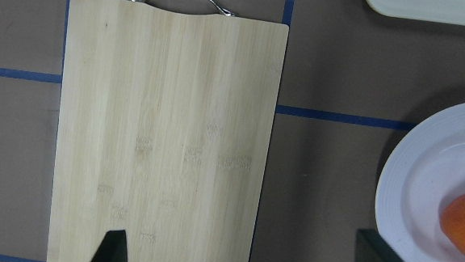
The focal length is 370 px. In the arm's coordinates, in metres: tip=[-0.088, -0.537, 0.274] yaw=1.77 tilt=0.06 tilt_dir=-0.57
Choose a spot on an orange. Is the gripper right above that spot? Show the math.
Orange: pixel (453, 214)
Where the gripper would land: (229, 121)
Gap right in the image ≈ 0.252 m
Gap up in the image ≈ -0.106 m
Image right, in the arm's axes = (cos(yaw), sin(yaw)) = (cos(1.77), sin(1.77)) = (-0.198, 0.980)
Image up, in the arm's axes = (-sin(yaw), cos(yaw)) = (-0.980, -0.198)
Move = gap right × image right + gap up × image up = 0.252 × (-0.198, 0.980) + (-0.106) × (-0.980, -0.198) = (0.054, 0.268) m
New position = tip + move = (-0.088, -0.537) + (0.054, 0.268) = (-0.034, -0.269) m
Distance to move = √(0.054² + 0.268²) = 0.273 m
Lined up (within 0.02 m)? 0.273 ≥ 0.02, so no
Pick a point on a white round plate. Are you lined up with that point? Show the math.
White round plate: pixel (422, 176)
Where the gripper would land: (229, 121)
Gap right in the image ≈ 0.219 m
Gap up in the image ≈ -0.064 m
Image right, in the arm's axes = (cos(yaw), sin(yaw)) = (cos(1.77), sin(1.77)) = (-0.198, 0.980)
Image up, in the arm's axes = (-sin(yaw), cos(yaw)) = (-0.980, -0.198)
Move = gap right × image right + gap up × image up = 0.219 × (-0.198, 0.980) + (-0.064) × (-0.980, -0.198) = (0.019, 0.227) m
New position = tip + move = (-0.088, -0.537) + (0.019, 0.227) = (-0.069, -0.310) m
Distance to move = √(0.019² + 0.227²) = 0.228 m
Lined up (within 0.02 m)? 0.228 ≥ 0.02, so no
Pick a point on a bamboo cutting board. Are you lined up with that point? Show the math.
Bamboo cutting board: pixel (169, 93)
Where the gripper would land: (229, 121)
Gap right in the image ≈ -0.066 m
Gap up in the image ≈ 0.033 m
Image right, in the arm's axes = (cos(yaw), sin(yaw)) = (cos(1.77), sin(1.77)) = (-0.198, 0.980)
Image up, in the arm's axes = (-sin(yaw), cos(yaw)) = (-0.980, -0.198)
Move = gap right × image right + gap up × image up = -0.066 × (-0.198, 0.980) + 0.033 × (-0.980, -0.198) = (-0.019, -0.071) m
New position = tip + move = (-0.088, -0.537) + (-0.019, -0.071) = (-0.107, -0.608) m
Distance to move = √((-0.019)² + (-0.071)²) = 0.073 m
Lined up (within 0.02 m)? 0.073 ≥ 0.02, so no
